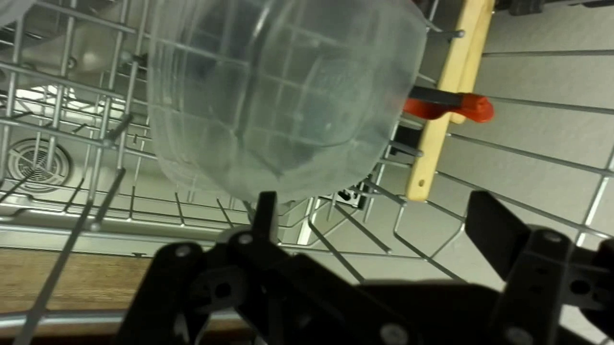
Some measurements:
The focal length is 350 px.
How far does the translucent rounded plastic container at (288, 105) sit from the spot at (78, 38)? 15.3 centimetres
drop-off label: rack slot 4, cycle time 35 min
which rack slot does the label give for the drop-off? slot 4
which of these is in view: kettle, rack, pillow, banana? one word Rack
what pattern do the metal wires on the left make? They cross each other to form an open grid.
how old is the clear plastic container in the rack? can't tell from the photo
